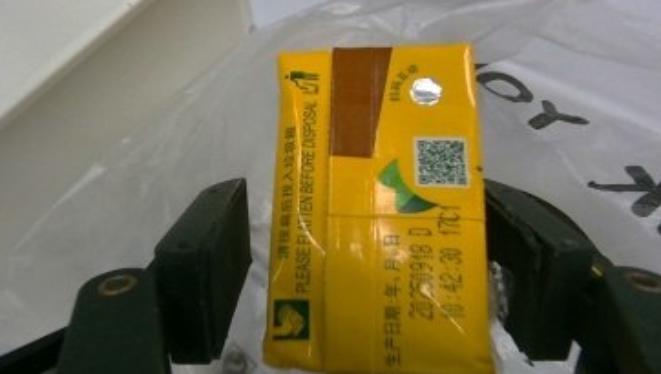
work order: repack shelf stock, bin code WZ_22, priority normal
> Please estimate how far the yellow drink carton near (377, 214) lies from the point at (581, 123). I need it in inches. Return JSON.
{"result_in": 5.6}
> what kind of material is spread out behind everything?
there's crinkled, see-through plastic with some black lettering on the right.
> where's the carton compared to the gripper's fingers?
it's between the two black gripper fingers.
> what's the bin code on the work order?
WZ_22
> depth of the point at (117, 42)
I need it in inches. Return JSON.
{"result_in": 5.0}
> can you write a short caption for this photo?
a yellow carton with printed chinese and english text sits between the black jaws of a gripper.
